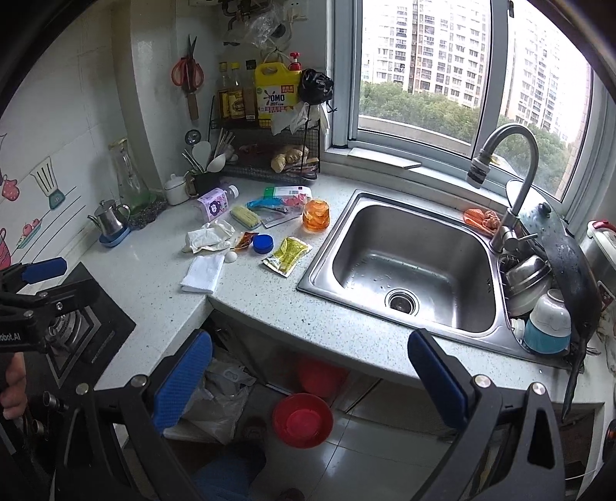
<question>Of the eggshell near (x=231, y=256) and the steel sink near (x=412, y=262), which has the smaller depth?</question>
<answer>the eggshell</answer>
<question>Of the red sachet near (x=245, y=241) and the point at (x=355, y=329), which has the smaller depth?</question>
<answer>the point at (x=355, y=329)</answer>
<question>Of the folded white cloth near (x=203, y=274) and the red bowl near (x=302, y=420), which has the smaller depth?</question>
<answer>the folded white cloth</answer>
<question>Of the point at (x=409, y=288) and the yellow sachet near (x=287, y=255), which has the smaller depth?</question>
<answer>the yellow sachet near (x=287, y=255)</answer>
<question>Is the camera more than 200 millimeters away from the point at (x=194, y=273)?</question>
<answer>yep</answer>
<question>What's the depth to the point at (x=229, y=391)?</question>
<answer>around 78.1 centimeters</answer>
